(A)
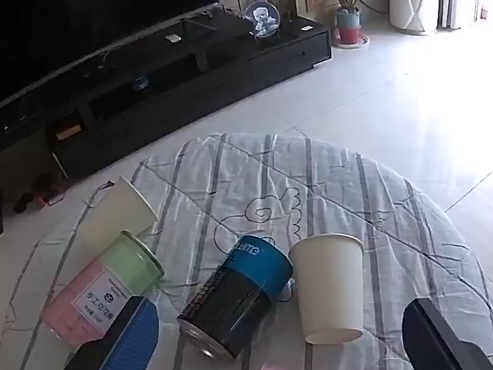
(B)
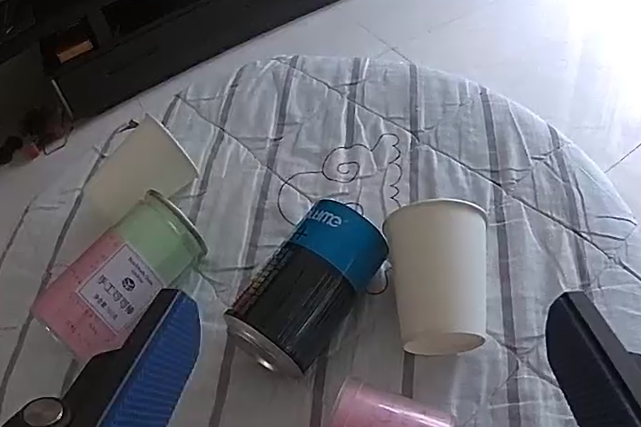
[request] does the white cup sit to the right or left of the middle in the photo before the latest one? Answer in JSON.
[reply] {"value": "right"}
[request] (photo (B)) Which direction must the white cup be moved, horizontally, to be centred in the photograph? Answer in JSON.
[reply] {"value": "left"}
